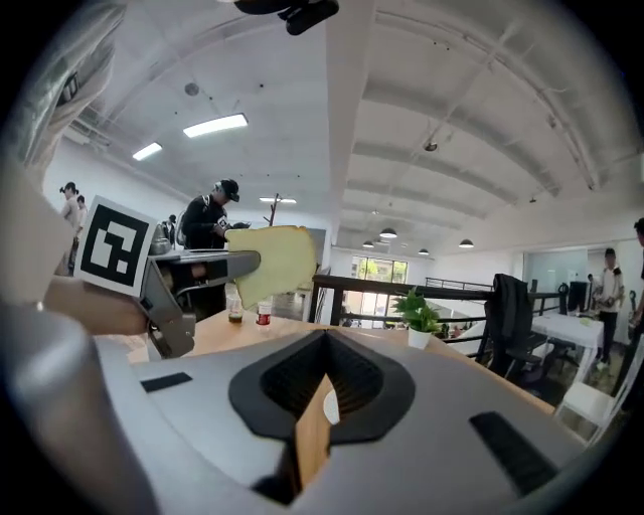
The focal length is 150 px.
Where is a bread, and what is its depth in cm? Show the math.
Location: (269, 261)
Opposite edges: (268, 227), (279, 293)
Size in the image = sqrt((279 - 268)^2 + (293 - 227)^2) = 67 px
Real size: about 9.5 cm
Distance = focal length * real size / size in the image = 150 * 9.5 / 67 = 21.3 cm
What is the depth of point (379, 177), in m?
3.883
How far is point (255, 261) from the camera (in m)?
0.176
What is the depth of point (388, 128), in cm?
225.9
